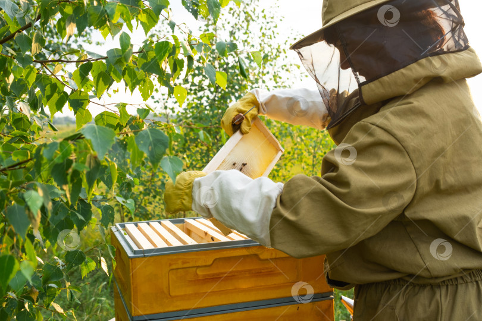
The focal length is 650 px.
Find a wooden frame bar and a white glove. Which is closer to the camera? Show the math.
Wooden frame bar: at (218, 230), depth ≈ 173.3 cm
White glove: at (237, 201), depth ≈ 134.7 cm
Comparison: 134.7 < 173.3
Answer: white glove
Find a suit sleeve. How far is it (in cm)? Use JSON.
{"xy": [344, 195], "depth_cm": 129.9}
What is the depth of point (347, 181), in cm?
129.2
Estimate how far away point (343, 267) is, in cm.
145.0
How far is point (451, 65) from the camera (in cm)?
134.6
